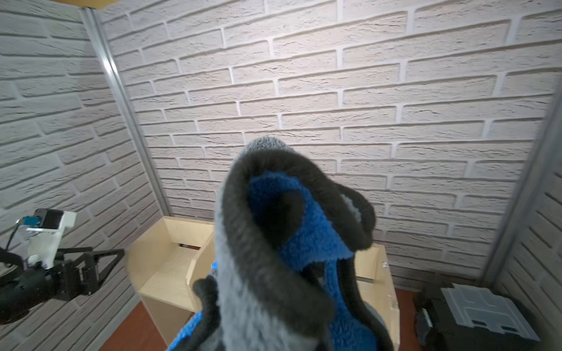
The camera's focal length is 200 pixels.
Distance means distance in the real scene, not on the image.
distance between the spot at <489, 323> and the spot at <480, 203>: 27 cm
depth to the spot at <252, 35>: 54 cm
depth to the spot at <480, 203>: 52 cm
foreground pick, the spot at <144, 290> vs the spot at <71, 122>: the spot at <144, 290>
